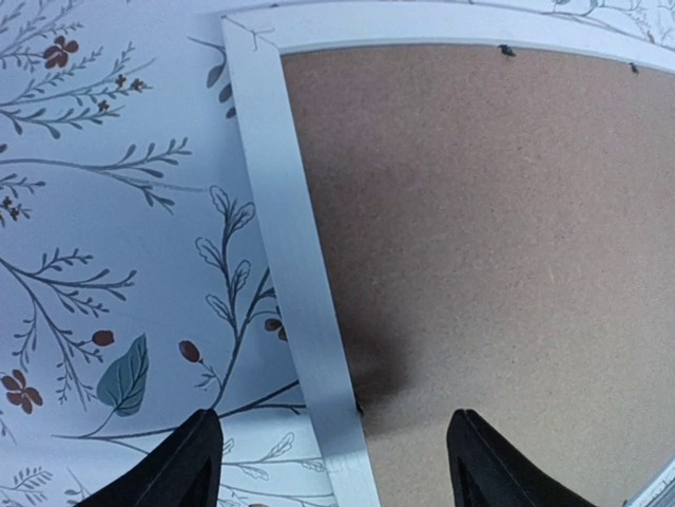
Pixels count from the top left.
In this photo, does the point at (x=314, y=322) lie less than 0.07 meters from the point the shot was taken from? nope
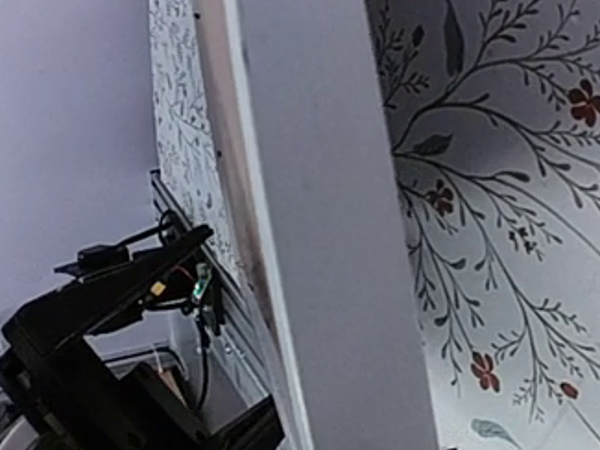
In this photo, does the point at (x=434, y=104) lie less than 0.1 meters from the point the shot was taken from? nope
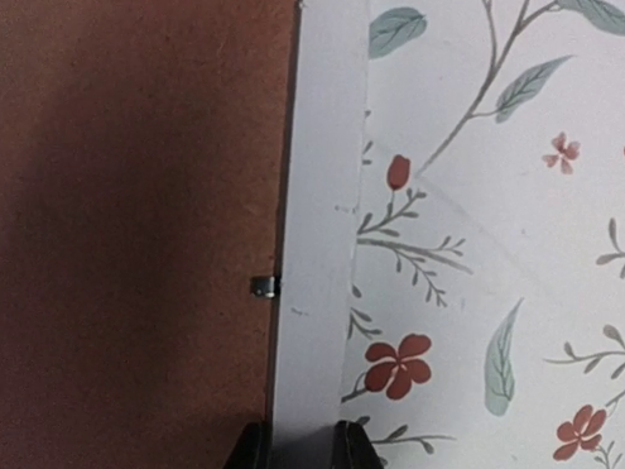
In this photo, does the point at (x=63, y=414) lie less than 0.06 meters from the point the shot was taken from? nope
